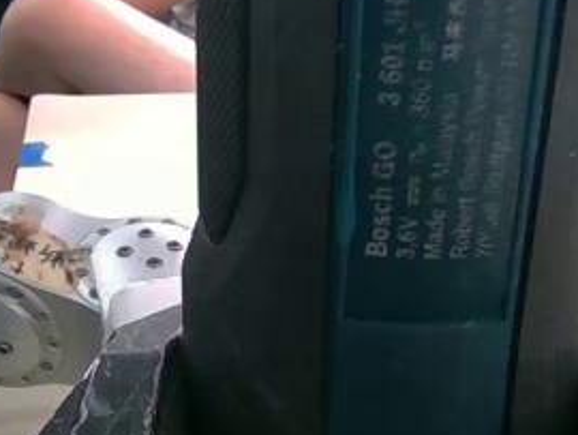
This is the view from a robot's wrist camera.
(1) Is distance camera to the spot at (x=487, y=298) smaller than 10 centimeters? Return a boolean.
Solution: True
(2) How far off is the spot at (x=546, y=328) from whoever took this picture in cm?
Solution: I'd say 6.6 centimeters.
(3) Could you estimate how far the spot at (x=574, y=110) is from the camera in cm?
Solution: Its depth is about 6.1 centimeters.
